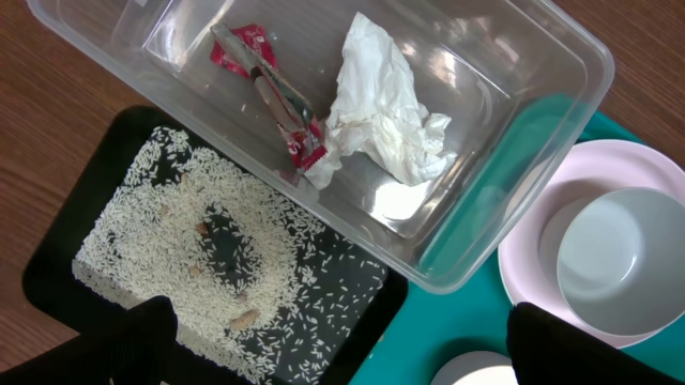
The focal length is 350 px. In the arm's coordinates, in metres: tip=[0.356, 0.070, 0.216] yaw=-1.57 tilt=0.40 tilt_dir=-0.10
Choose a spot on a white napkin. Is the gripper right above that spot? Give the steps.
White napkin: pixel (381, 124)
Spot straight below the gripper: (334, 236)
Gap right in the image ≈ 0.035 m
Gap up in the image ≈ 0.077 m
Image right, in the arm's axes = (cos(yaw), sin(yaw)) = (cos(-1.57), sin(-1.57)) = (0.001, -1.000)
Image up, in the arm's axes = (-sin(yaw), cos(yaw)) = (1.000, 0.001)
Move = gap right × image right + gap up × image up = 0.035 × (0.001, -1.000) + 0.077 × (1.000, 0.001) = (0.077, -0.035) m
Target = tip + move = (0.356, 0.070) + (0.077, -0.035) = (0.433, 0.035) m
Distance to move = √(0.077² + (-0.035)²) = 0.085 m
Lined up (within 0.02 m)? 0.085 ≥ 0.02, so no
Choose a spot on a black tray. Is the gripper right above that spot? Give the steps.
Black tray: pixel (58, 294)
Spot straight below the gripper: (334, 236)
Gap right in the image ≈ -0.249 m
Gap up in the image ≈ -0.072 m
Image right, in the arm's axes = (cos(yaw), sin(yaw)) = (cos(-1.57), sin(-1.57)) = (0.001, -1.000)
Image up, in the arm's axes = (-sin(yaw), cos(yaw)) = (1.000, 0.001)
Move = gap right × image right + gap up × image up = -0.249 × (0.001, -1.000) + (-0.072) × (1.000, 0.001) = (-0.072, 0.249) m
Target = tip + move = (0.356, 0.070) + (-0.072, 0.249) = (0.284, 0.319) m
Distance to move = √((-0.072)² + 0.249²) = 0.259 m
Lined up (within 0.02 m)? 0.259 ≥ 0.02, so no
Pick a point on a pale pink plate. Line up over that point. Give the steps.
Pale pink plate: pixel (607, 166)
Spot straight below the gripper: (334, 236)
Gap right in the image ≈ 0.244 m
Gap up in the image ≈ 0.048 m
Image right, in the arm's axes = (cos(yaw), sin(yaw)) = (cos(-1.57), sin(-1.57)) = (0.001, -1.000)
Image up, in the arm's axes = (-sin(yaw), cos(yaw)) = (1.000, 0.001)
Move = gap right × image right + gap up × image up = 0.244 × (0.001, -1.000) + 0.048 × (1.000, 0.001) = (0.048, -0.244) m
Target = tip + move = (0.356, 0.070) + (0.048, -0.244) = (0.404, -0.174) m
Distance to move = √(0.048² + (-0.244)²) = 0.249 m
Lined up before the move (within 0.02 m)? 0.249 ≥ 0.02, so no
